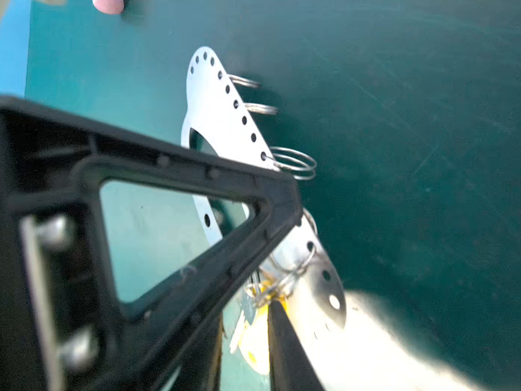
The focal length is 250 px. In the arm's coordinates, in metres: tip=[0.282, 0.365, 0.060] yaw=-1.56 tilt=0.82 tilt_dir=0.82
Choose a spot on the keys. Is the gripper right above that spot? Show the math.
Keys: at (253, 337)
Spot straight below the gripper: (291, 278)
Gap right in the image ~ -0.012 m
Gap up in the image ~ -0.024 m
Image right, in the arm's axes = (cos(yaw), sin(yaw)) = (cos(-1.56), sin(-1.56)) = (0.011, -1.000)
Image up, in the arm's axes = (-sin(yaw), cos(yaw)) = (1.000, 0.011)
Move = gap right * image right + gap up * image up = -0.012 * (0.011, -1.000) + (-0.024) * (1.000, 0.011) = (-0.024, 0.012) m
Target = tip + move = (0.282, 0.365) + (-0.024, 0.012) = (0.258, 0.377) m
Distance to move = sqrt((-0.024)**2 + 0.012**2) = 0.027 m
Lined up (within 0.02 m)? 0.027 >= 0.02, so no
